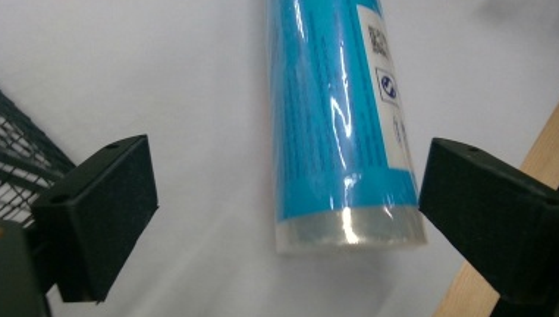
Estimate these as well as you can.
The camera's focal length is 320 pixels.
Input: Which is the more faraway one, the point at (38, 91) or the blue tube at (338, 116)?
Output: the point at (38, 91)
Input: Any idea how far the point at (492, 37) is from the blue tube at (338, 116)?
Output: 0.166 metres
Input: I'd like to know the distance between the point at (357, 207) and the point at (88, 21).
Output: 0.198 metres
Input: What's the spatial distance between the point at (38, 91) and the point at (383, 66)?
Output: 0.187 metres
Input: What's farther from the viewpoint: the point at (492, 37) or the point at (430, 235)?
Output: the point at (492, 37)
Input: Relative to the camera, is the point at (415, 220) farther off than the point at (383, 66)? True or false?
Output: false
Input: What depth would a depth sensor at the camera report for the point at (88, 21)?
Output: 0.195 metres
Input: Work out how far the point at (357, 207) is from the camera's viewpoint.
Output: 0.112 metres
